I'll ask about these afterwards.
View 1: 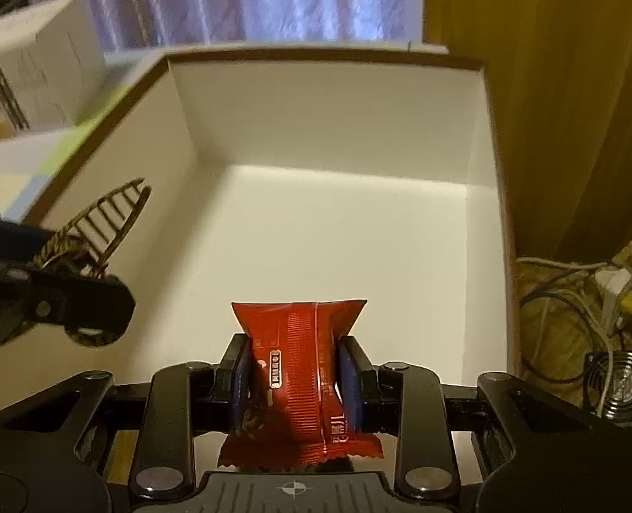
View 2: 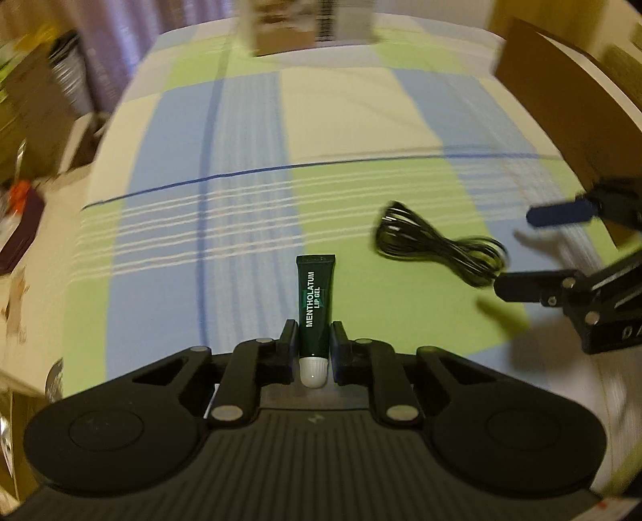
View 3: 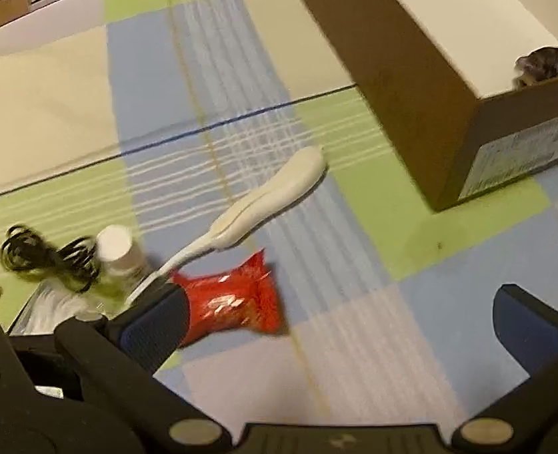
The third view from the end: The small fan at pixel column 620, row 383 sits 517 millimetres from the camera.
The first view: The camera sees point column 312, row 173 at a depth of 390 millimetres.
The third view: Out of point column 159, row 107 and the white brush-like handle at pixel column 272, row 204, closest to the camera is the white brush-like handle at pixel column 272, row 204.
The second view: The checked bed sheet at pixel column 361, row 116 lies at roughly 274 millimetres from the camera.
